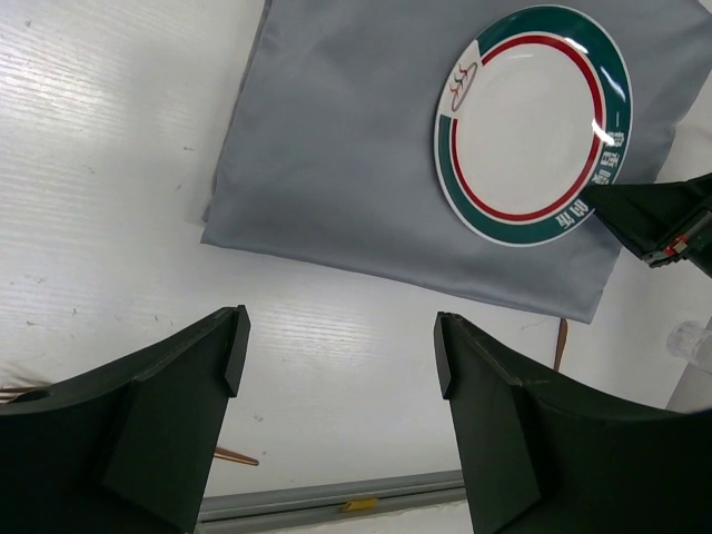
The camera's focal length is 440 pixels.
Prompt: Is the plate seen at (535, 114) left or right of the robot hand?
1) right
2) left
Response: 1

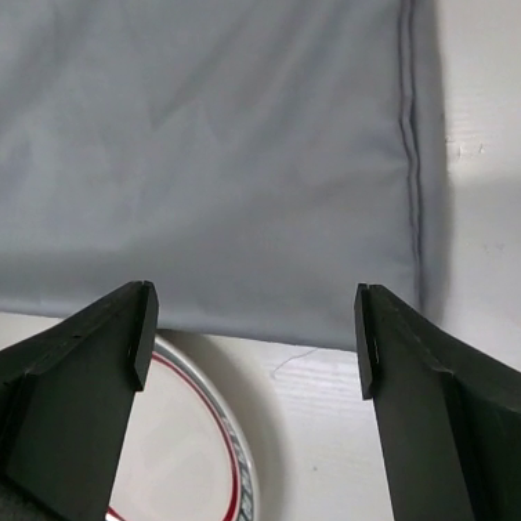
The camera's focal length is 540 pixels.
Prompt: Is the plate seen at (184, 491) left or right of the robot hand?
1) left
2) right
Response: 1

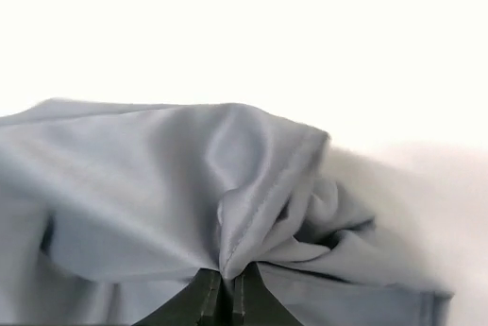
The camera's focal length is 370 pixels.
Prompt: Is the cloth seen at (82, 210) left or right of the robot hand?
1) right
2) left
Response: 2

